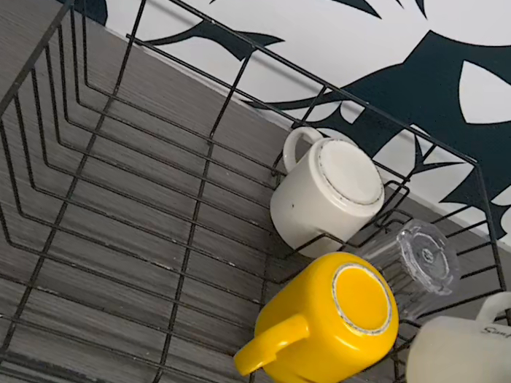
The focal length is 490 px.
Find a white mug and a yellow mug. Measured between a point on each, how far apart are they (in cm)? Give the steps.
White mug: pixel (330, 193), depth: about 42.6 cm
Yellow mug: pixel (325, 327), depth: about 32.7 cm
Difference across the image: about 8.8 cm
Depth difference = 42.6 - 32.7 = 9.9 cm
Straight-line distance = sqrt(difference across the image^2 + depth difference^2) = sqrt(8.8^2 + 9.9^2) = 13.2 cm
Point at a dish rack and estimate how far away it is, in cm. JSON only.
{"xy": [97, 260], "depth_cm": 40.5}
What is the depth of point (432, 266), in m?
0.415
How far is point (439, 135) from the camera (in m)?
0.639
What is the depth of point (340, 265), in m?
0.354
